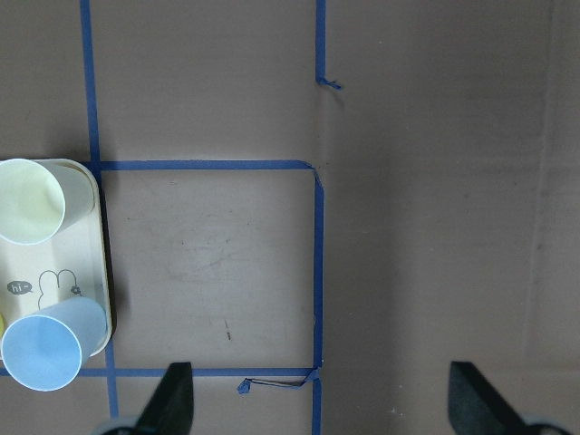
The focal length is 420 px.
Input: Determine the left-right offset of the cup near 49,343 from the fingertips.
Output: 275 millimetres left
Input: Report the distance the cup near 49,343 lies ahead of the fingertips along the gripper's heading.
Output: 277 millimetres
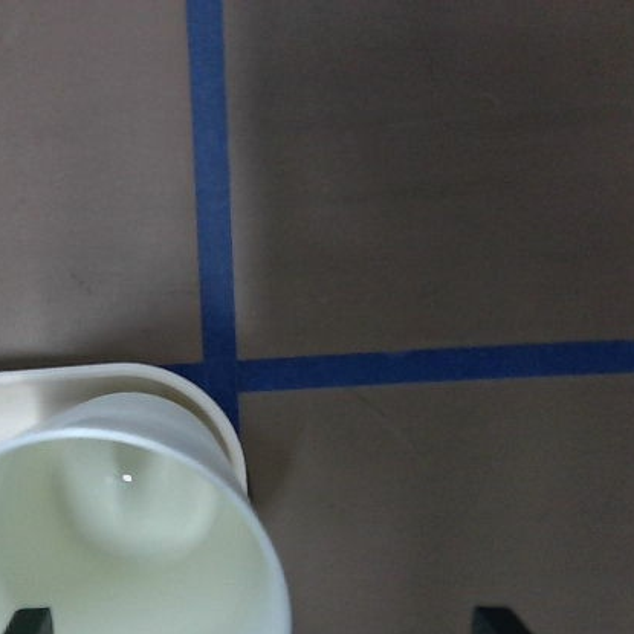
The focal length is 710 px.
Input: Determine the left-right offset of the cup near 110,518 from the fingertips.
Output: 45 millimetres left
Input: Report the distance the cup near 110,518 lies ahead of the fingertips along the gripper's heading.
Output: 58 millimetres
